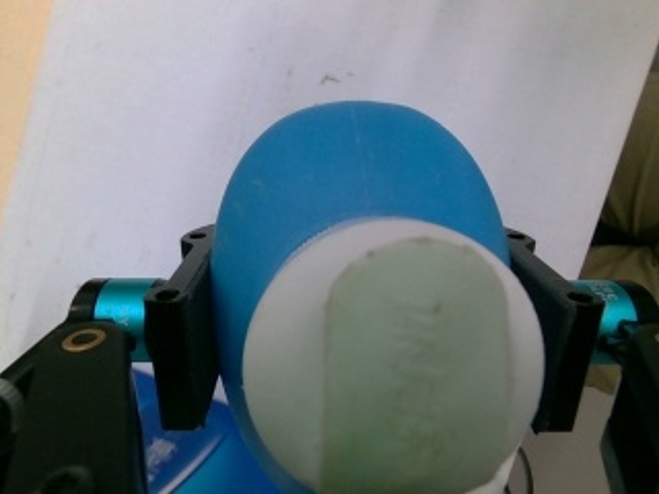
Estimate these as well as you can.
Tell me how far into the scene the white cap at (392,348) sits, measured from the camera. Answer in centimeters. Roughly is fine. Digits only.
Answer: 6
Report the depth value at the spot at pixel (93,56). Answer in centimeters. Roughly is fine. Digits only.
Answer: 38
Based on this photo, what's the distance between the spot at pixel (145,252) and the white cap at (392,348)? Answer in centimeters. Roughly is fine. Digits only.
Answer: 37
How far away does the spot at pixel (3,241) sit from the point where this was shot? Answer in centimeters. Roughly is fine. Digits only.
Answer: 40
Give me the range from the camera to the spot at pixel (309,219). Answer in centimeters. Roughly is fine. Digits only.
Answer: 8
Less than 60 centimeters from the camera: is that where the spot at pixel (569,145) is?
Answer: Yes.
